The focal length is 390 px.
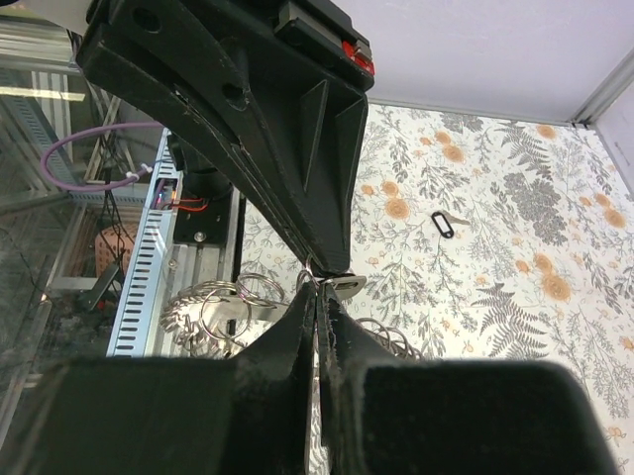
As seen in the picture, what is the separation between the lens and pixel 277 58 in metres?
0.144

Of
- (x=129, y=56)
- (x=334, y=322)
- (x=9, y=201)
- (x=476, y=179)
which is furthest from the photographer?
(x=476, y=179)

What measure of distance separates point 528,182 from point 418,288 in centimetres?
32.5

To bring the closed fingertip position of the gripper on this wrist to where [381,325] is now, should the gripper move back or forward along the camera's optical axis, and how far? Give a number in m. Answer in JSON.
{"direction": "forward", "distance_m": 0.356}

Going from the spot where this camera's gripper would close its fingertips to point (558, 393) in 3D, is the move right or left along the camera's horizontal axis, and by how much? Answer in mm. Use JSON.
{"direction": "right", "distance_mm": 21}

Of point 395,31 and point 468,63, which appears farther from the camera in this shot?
point 468,63

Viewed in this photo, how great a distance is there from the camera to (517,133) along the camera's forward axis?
2.476 feet

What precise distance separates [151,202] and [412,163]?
1.385ft

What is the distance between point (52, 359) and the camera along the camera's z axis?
0.419 metres

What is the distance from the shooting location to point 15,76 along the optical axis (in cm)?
64.1

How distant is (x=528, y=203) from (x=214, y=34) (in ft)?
2.162

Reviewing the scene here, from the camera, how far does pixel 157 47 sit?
0.123 metres

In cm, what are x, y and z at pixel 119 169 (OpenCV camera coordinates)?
(-29.8, -10.7, 57.1)

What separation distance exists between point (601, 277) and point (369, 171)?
402mm

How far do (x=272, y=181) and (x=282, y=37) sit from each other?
0.173 ft

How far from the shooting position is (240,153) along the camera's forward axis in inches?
5.78

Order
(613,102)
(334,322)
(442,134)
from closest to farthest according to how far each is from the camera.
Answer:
(334,322), (442,134), (613,102)

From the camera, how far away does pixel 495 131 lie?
748 millimetres

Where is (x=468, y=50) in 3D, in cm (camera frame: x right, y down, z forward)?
(27.7, -35.9, 72.1)

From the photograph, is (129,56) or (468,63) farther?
(468,63)

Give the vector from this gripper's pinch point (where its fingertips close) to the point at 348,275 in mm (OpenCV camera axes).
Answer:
(13, -4, 17)

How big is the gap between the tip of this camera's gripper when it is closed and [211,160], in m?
0.067

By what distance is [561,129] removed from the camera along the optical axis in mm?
785

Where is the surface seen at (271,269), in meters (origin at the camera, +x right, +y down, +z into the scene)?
(-0.065, 0.037, 0.520)

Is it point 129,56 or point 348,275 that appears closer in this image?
point 129,56

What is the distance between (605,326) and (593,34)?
52.7cm

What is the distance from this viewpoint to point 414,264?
56.0 centimetres
